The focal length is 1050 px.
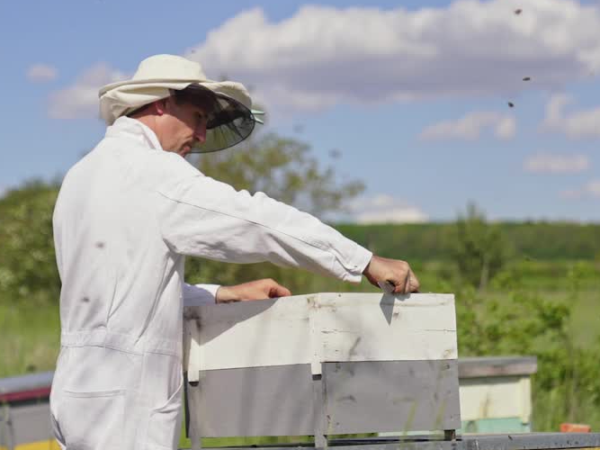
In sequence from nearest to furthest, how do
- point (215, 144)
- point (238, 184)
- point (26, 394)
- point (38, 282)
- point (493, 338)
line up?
point (215, 144), point (26, 394), point (493, 338), point (238, 184), point (38, 282)

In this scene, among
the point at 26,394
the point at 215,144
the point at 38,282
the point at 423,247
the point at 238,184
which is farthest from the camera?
the point at 423,247

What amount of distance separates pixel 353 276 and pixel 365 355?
0.83 feet

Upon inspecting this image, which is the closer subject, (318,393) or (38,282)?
(318,393)

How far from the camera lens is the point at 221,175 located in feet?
48.1

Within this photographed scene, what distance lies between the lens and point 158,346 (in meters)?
3.04

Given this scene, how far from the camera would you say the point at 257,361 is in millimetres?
3113

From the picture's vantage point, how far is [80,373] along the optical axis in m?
3.04

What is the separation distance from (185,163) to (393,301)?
2.38ft

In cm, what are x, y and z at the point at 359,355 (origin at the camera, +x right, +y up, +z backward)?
(17, -38, -304)

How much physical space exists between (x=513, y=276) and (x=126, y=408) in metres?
5.45

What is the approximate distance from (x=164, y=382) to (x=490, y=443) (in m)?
1.07

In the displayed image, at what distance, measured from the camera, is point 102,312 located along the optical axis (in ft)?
9.99

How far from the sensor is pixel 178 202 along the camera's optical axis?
299cm

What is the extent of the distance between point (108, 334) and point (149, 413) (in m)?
0.26

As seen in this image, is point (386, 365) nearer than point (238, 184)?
Yes

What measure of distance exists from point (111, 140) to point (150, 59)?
0.31 meters

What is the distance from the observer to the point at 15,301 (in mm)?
22992

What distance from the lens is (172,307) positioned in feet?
10.1

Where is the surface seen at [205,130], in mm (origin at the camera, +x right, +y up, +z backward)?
(-308, 306, -3433)

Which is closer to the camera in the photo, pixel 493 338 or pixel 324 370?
pixel 324 370

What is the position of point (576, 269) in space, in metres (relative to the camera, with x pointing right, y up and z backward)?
(2.07, -0.34, -7.96)

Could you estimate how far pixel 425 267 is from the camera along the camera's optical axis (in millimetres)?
19293
